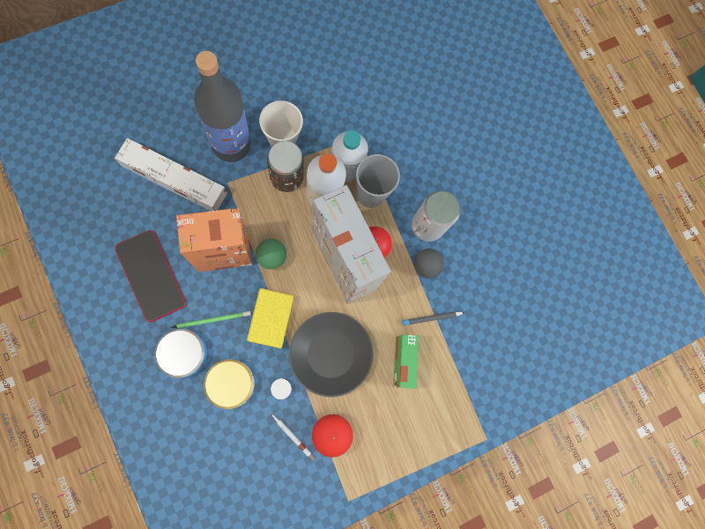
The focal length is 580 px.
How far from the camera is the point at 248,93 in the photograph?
1.144 m

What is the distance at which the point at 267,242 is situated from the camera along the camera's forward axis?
1.038m

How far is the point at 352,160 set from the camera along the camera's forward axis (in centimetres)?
102.6

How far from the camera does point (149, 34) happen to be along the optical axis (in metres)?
1.150

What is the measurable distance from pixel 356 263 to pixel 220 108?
327 mm

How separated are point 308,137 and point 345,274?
34.0 cm

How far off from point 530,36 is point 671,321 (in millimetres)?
651

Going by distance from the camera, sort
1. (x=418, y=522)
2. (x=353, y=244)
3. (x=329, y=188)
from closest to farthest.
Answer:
(x=353, y=244), (x=329, y=188), (x=418, y=522)

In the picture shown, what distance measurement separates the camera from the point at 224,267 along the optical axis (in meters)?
1.061

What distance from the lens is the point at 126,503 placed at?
5.145ft

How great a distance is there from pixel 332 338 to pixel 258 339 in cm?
13.5

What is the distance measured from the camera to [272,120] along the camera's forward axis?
3.630 feet

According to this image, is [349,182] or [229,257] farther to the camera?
[349,182]

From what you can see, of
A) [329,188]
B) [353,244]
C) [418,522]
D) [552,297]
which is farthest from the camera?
[418,522]

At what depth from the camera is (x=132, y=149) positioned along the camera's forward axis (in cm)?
105.8

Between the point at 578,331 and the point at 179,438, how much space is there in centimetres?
76.6

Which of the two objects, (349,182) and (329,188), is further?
(349,182)

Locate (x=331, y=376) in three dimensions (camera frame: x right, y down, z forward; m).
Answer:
(-0.038, 0.204, 1.047)

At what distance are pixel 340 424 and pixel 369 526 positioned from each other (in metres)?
0.785

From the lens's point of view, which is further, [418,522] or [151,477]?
[418,522]

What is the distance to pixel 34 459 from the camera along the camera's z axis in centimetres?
156.9

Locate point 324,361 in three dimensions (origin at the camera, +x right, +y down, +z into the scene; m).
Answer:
(-0.051, 0.178, 1.051)

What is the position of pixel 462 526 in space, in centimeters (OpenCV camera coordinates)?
(31.1, 74.3, 163.3)
